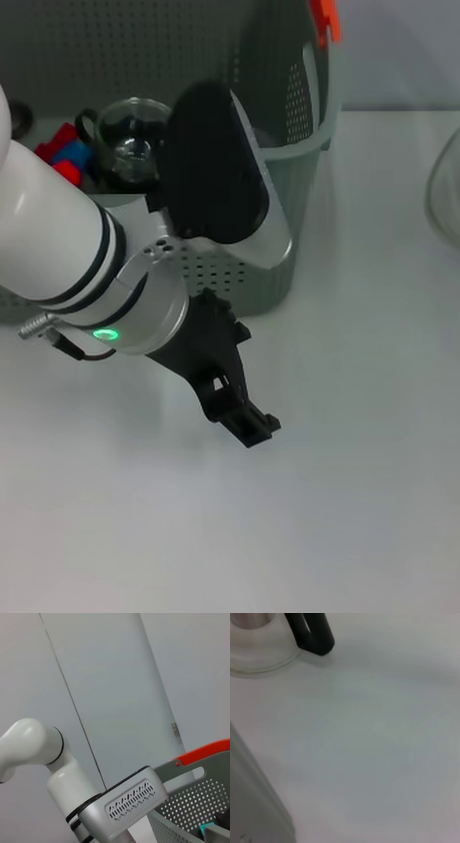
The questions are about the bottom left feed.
### Is the spot at pixel (123,751) at a shallower depth than the bin @ (193,805)? Answer yes or no.
no

### Taking depth into account, what's the distance between the spot at pixel (108,741) and the spot at pixel (157,665) in metres?
0.253 m

### Any idea how far the bin @ (193,805) is from the spot at pixel (220,635) in metres?
0.349 m

### Along the viewing direction, how far away is the spot at pixel (142,790) in metres?
0.346 m

### Which sits further from the lens, the spot at pixel (118,642) or the spot at pixel (220,635)?
the spot at pixel (118,642)

